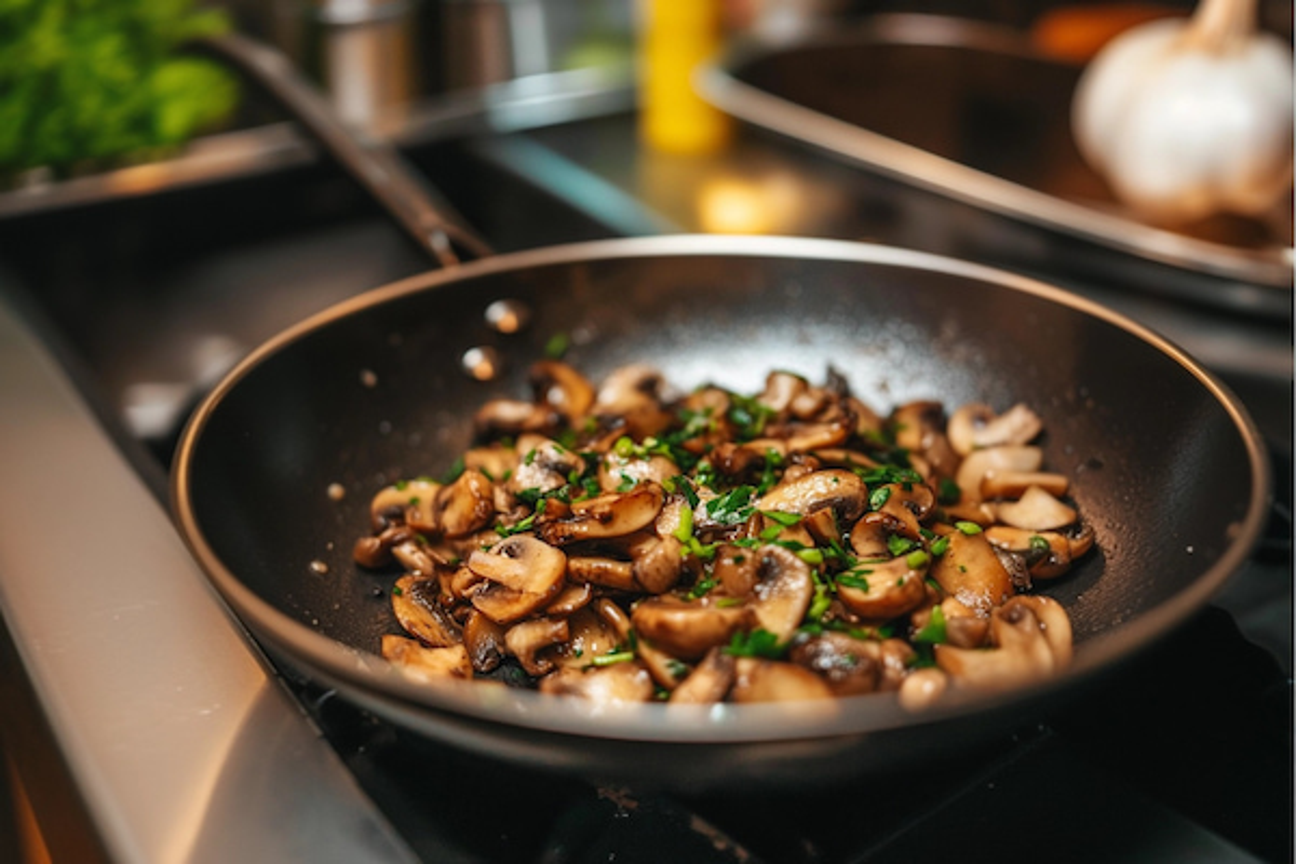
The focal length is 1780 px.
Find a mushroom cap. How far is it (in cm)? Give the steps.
Position in the image: (819, 495)
Opposite edges: (757, 500), (867, 491)
Apparent size = √((867 - 757)² + (500 - 491)²) = 110 px
True size ≈ 2.7 cm
Distance = focal length · true size / apparent size = 1780 · 2.7 / 110 = 43.7 cm
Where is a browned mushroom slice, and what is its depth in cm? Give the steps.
Position in the image: (605, 517)
Opposite edges: (541, 536), (664, 497)
Apparent size = √((664 - 541)² + (536 - 497)²) = 129 px
True size ≈ 3.1 cm
Distance = focal length · true size / apparent size = 1780 · 3.1 / 129 = 42.8 cm
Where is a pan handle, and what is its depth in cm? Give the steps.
Position in the image: (357, 152)
Opposite edges: (221, 35), (484, 255)
Apparent size = √((484 - 221)² + (255 - 35)²) = 343 px
True size ≈ 11.5 cm
Distance = focal length · true size / apparent size = 1780 · 11.5 / 343 = 59.7 cm
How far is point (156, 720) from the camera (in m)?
0.414
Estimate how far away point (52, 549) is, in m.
0.471
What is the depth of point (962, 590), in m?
0.431
